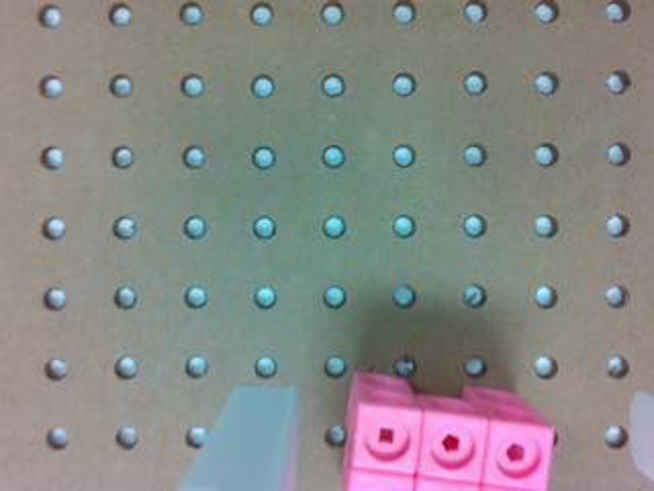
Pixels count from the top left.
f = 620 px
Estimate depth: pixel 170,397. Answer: 22.8 centimetres
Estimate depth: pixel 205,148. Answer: 22.6 centimetres
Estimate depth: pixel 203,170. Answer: 22.6 centimetres
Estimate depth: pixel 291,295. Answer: 22.7 centimetres
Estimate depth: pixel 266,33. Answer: 22.5 centimetres
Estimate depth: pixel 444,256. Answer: 22.6 centimetres
